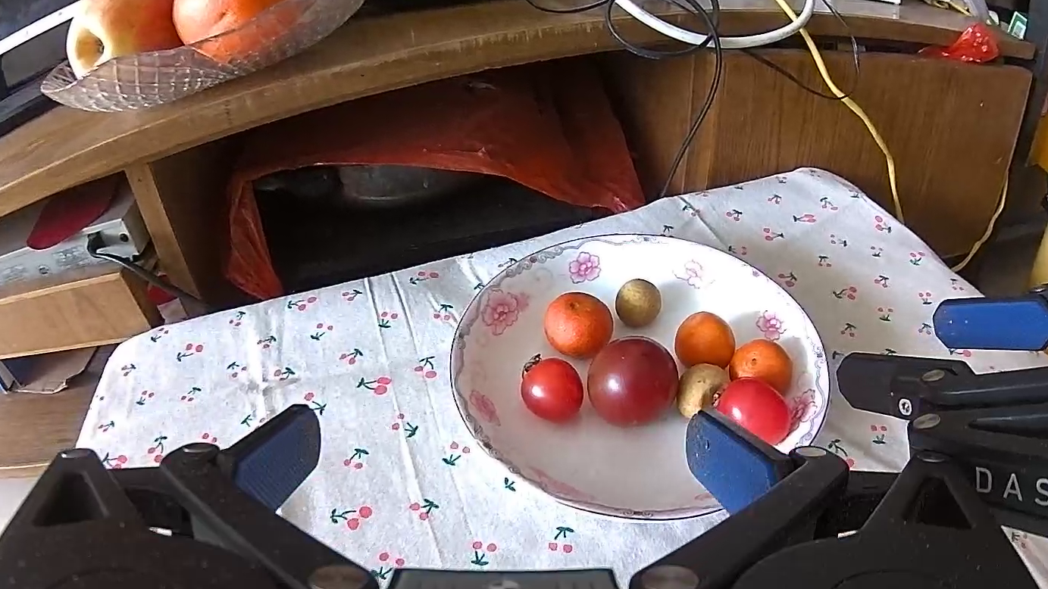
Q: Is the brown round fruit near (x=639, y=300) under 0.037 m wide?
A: Yep.
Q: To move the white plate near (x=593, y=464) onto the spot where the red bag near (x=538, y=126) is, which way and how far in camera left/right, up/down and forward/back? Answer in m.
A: 0.011 m left; 0.206 m up; 0.214 m forward.
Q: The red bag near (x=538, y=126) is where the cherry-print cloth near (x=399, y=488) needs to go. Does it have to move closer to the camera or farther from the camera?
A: Farther.
